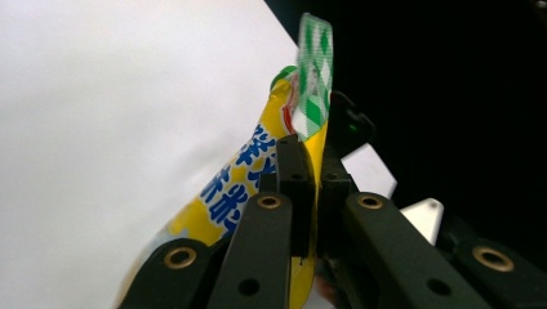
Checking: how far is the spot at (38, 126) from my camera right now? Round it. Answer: 25cm.
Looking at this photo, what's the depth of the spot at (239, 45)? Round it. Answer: 46cm.
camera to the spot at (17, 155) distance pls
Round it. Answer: 23cm.
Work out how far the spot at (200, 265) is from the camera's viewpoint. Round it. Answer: 6cm.
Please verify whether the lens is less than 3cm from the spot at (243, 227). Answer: No.
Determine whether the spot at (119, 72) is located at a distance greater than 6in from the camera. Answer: Yes.
